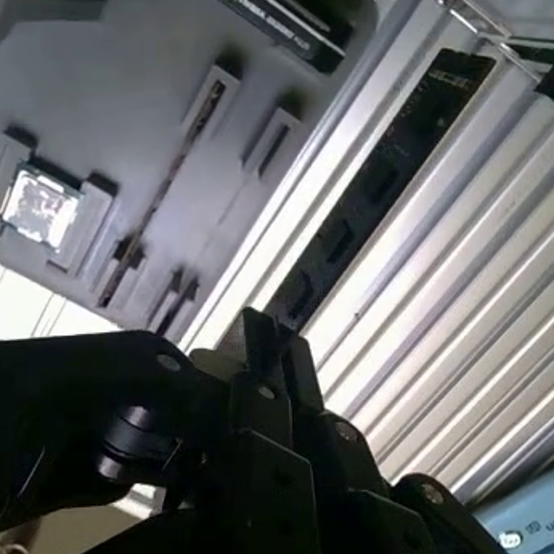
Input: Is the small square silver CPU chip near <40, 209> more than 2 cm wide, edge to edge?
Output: yes
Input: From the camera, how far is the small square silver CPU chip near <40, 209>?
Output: 33.5 cm from the camera.
